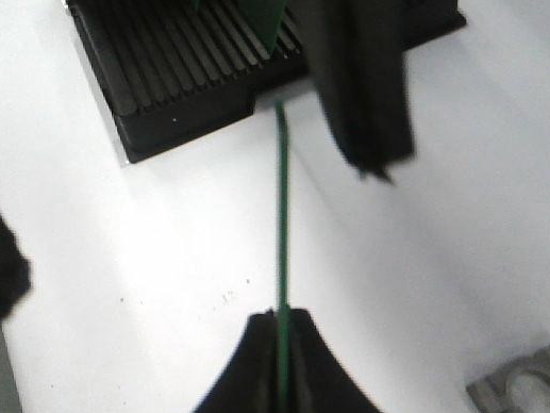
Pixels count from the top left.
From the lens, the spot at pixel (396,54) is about 6 cm away.
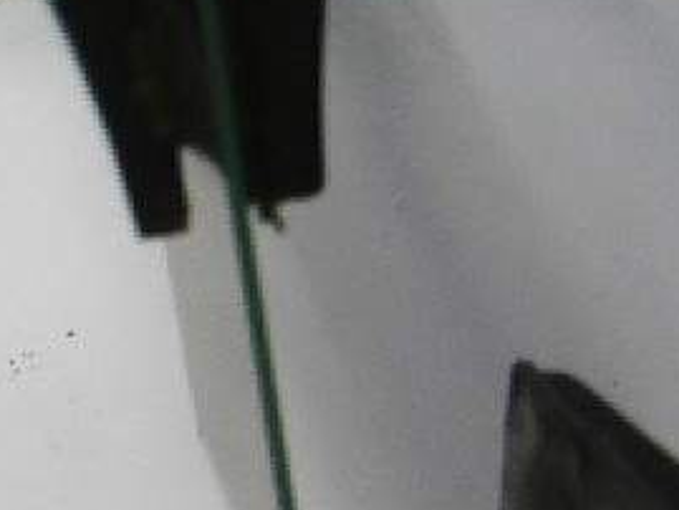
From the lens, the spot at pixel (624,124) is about 40 cm away.
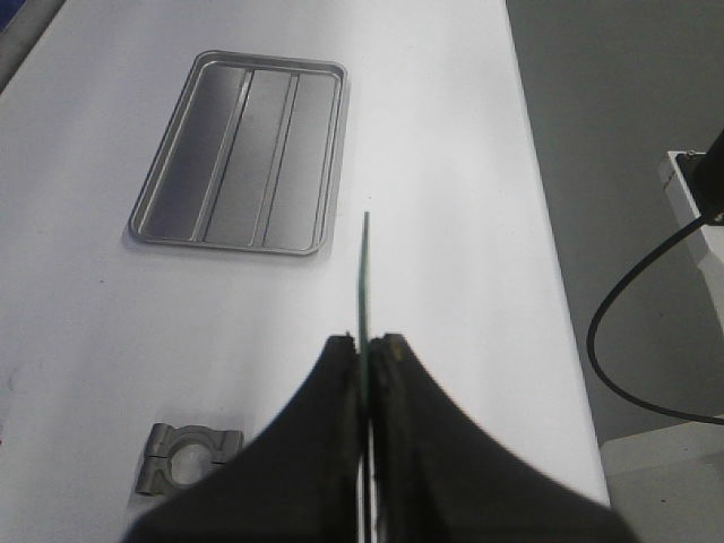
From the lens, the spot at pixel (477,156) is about 49 cm away.
